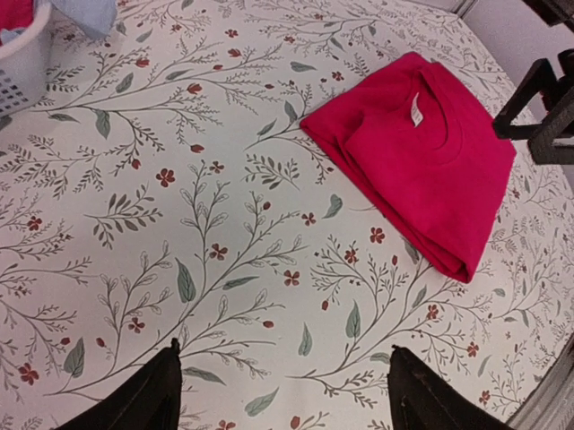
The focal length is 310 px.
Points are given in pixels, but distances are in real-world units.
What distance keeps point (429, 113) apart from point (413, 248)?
179 millimetres

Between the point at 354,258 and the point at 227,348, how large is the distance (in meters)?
0.132

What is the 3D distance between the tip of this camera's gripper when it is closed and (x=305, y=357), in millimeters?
145

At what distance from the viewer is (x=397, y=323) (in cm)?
25.1

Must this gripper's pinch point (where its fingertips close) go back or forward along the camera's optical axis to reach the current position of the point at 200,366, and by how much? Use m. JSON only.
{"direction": "forward", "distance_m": 0.108}

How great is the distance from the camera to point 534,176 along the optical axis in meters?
0.402

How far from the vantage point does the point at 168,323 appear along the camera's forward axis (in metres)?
0.207

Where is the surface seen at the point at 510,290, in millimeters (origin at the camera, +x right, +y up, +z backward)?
(282, -99, -300)

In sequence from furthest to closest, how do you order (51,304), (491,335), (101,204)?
(491,335)
(101,204)
(51,304)

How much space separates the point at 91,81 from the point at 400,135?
341 mm

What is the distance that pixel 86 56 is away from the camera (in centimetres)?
27.2

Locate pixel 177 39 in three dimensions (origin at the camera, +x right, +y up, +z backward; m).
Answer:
(-0.127, 0.203, -0.309)

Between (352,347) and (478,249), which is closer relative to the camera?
(352,347)

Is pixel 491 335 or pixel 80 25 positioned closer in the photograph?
pixel 80 25

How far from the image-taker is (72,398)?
0.538 feet

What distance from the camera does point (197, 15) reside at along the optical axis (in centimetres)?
33.4

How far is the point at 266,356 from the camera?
0.216 metres

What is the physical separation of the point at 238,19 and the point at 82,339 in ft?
1.303

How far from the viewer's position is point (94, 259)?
20.8 centimetres

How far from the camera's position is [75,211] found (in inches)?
8.52

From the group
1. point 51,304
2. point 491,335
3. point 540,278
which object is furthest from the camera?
point 540,278

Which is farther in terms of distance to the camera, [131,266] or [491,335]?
[491,335]

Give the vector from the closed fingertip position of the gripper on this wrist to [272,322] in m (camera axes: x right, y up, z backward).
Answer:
(-0.010, -0.035, -0.133)

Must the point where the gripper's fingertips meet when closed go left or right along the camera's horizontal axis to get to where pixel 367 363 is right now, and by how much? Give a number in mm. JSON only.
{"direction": "right", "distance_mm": 70}

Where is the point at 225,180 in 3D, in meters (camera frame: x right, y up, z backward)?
(-0.051, 0.026, -0.260)

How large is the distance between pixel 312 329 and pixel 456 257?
6.19 inches

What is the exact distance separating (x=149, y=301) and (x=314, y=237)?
145mm
